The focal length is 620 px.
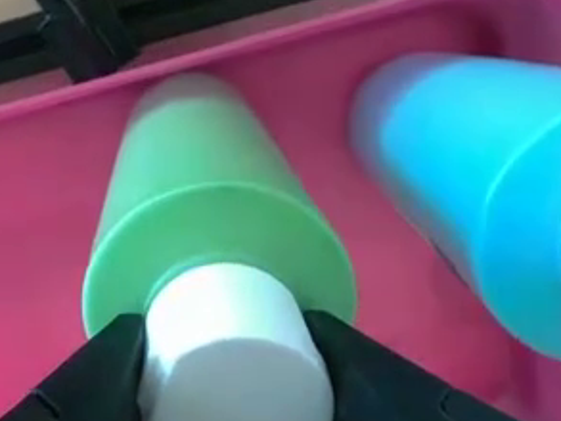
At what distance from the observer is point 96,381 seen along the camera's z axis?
74mm

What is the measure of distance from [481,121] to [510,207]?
0.087 feet

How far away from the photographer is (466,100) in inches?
5.71

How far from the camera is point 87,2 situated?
193 millimetres

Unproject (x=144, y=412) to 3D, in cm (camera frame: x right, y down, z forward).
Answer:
(-1.9, 2.8, 8.4)

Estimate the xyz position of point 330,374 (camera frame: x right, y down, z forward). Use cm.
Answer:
(0.7, 2.3, 8.8)

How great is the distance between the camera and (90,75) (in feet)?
0.656

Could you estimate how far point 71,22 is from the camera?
0.191 metres

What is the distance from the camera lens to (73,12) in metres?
0.190

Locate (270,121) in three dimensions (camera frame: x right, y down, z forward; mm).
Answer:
(-5, -33, 233)

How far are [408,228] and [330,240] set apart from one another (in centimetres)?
14.5

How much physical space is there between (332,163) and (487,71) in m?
0.090

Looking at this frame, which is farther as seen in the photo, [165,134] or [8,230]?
[8,230]

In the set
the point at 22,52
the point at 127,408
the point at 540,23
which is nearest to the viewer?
the point at 127,408

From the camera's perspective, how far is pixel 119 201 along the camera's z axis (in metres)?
0.113

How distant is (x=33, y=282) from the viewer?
0.248m

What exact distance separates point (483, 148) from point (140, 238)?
66mm

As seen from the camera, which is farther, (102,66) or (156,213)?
(102,66)

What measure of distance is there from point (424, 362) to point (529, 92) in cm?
16.2

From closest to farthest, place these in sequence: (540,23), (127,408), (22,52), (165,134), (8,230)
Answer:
1. (127,408)
2. (165,134)
3. (540,23)
4. (22,52)
5. (8,230)

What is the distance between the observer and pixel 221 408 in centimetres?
8.4

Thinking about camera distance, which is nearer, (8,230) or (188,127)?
(188,127)

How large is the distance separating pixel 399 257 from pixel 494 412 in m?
0.180
